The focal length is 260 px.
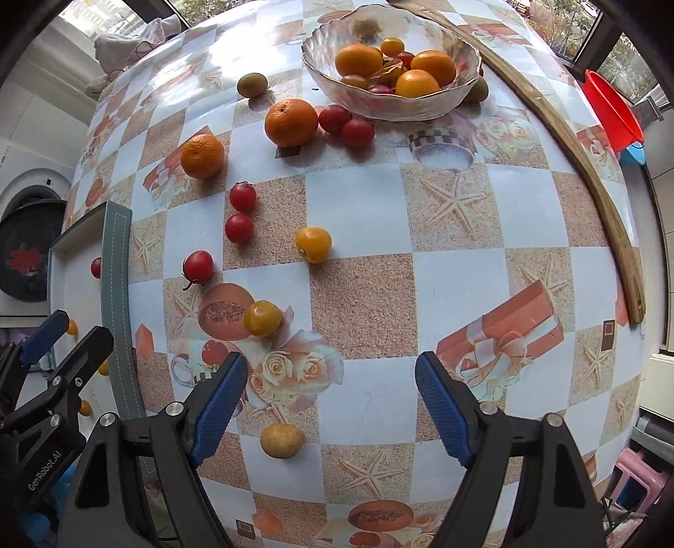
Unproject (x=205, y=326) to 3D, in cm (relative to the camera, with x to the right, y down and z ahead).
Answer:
(-9.6, 2.9, 18.2)

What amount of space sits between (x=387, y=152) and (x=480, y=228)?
0.272ft

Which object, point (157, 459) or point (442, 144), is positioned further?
point (442, 144)

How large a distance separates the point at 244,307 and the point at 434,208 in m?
0.148

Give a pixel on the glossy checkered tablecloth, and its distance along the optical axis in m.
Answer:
(442, 270), 0.153 m

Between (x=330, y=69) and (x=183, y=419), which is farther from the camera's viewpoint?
(x=330, y=69)

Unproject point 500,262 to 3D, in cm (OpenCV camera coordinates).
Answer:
(11.4, -1.7, 14.6)

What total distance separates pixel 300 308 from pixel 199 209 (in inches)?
4.76

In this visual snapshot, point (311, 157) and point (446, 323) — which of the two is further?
point (311, 157)

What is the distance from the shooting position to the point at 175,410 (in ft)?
0.216

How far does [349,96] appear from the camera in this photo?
130mm

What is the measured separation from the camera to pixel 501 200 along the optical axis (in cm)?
14.7

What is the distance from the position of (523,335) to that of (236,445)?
0.234m

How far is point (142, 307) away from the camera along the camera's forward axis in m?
0.198

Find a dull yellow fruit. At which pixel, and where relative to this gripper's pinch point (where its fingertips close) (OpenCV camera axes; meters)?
[281,441], offset (-0.033, 0.062, 0.015)

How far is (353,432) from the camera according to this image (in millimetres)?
158

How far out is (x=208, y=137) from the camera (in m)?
0.161

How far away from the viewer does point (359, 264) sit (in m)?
0.163

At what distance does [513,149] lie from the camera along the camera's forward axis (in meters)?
0.144
